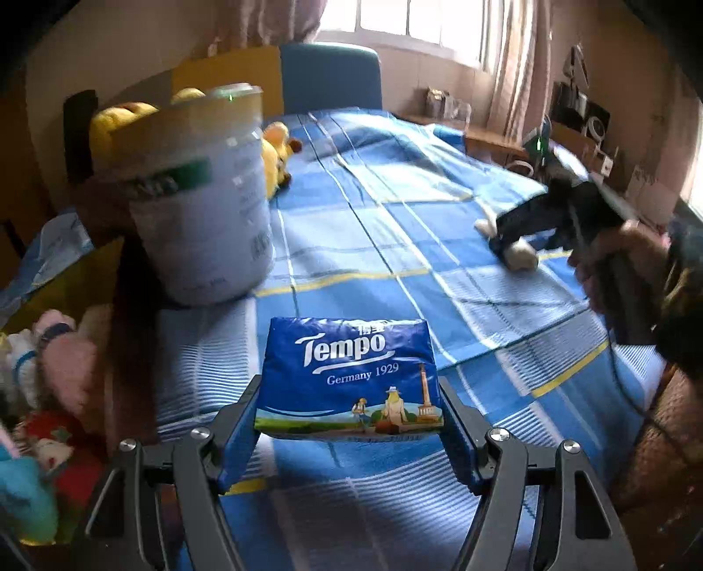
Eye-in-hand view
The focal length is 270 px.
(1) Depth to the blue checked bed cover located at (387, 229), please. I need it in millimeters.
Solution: 307 millimeters.
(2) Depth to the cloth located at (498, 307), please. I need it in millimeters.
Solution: 223 millimeters.
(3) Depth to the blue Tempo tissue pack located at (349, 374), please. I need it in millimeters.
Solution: 97 millimeters.
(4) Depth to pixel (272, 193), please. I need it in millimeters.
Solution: 299 millimeters.
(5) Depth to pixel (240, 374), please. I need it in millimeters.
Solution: 166 millimeters.
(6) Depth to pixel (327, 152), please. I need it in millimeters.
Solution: 503 millimeters.
